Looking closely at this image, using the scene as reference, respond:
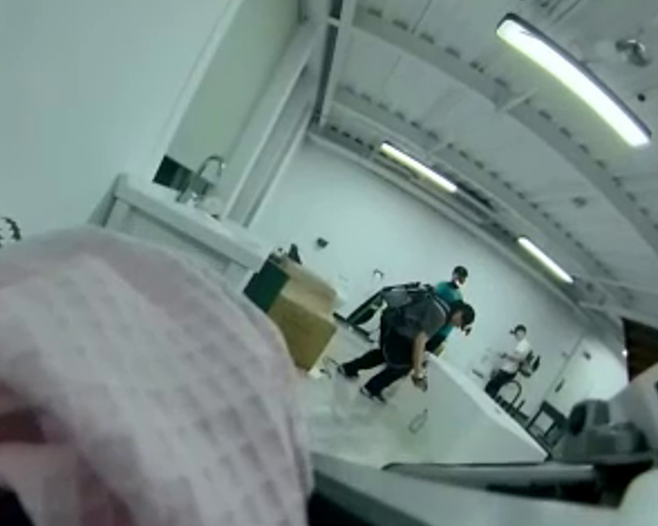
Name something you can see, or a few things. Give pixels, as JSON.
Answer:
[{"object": "waffle-weave cloth", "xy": [106, 408]}]

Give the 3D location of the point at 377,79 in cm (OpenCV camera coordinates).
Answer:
(60.5, -191.5, 358.6)

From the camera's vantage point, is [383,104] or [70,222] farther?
[383,104]

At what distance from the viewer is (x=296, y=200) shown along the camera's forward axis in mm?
4669

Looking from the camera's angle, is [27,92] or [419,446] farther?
[419,446]

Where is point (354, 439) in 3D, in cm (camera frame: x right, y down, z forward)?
(22.6, 112.7, 213.4)

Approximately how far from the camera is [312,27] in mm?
2556

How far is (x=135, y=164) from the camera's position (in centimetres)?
90.5

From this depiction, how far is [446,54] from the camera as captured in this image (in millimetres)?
2750

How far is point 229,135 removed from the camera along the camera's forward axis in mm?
2235

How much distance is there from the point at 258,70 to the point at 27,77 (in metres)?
2.032

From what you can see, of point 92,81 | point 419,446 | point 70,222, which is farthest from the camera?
point 419,446

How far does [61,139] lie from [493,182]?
473.1 cm

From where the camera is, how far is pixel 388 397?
3.368 meters

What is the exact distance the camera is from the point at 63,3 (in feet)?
1.285

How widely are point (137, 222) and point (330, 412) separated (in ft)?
6.243

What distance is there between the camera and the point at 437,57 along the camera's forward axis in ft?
9.004

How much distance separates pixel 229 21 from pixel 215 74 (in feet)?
1.817
